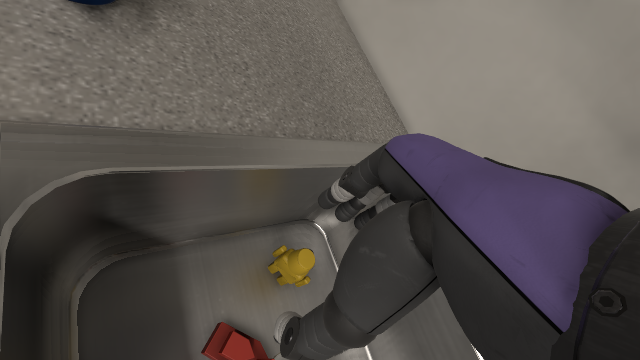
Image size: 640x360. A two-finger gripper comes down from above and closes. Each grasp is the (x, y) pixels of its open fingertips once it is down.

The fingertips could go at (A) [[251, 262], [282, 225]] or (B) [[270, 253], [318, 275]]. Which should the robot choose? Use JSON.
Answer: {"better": "B", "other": "misses"}

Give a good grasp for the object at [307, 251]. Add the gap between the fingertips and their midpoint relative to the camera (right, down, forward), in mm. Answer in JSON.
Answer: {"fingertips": [[285, 290], [304, 244]], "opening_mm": 70, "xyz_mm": [-34, 117, 361]}

